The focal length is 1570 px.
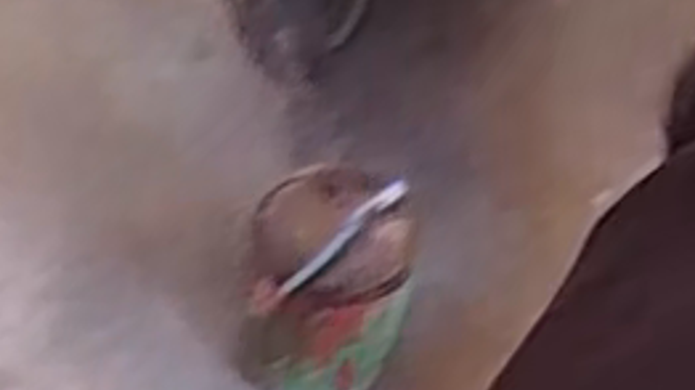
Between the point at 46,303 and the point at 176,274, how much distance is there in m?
0.145

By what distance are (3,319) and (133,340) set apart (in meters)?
0.141

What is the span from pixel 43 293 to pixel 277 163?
17.55 inches

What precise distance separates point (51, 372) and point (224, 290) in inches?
8.15

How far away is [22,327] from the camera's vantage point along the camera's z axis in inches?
65.98

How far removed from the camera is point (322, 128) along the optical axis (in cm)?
208.7

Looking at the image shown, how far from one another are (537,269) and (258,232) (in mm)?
386

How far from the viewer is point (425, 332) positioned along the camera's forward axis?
5.674 feet

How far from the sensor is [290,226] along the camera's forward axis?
159.0 centimetres

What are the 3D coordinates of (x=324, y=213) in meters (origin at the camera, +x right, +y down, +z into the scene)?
(-0.023, 0.019, 1.611)

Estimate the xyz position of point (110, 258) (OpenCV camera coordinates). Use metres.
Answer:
(-0.265, 0.071, 1.741)

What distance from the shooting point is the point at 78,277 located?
172.2 centimetres

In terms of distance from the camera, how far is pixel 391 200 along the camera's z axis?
5.364 ft

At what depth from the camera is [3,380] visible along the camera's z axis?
1.638 meters

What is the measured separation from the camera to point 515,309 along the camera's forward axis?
5.875 ft

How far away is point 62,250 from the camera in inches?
69.06

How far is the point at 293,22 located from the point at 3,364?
0.523m

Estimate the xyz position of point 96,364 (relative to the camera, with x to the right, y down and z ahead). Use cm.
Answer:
(-26.9, 18.2, 167.0)
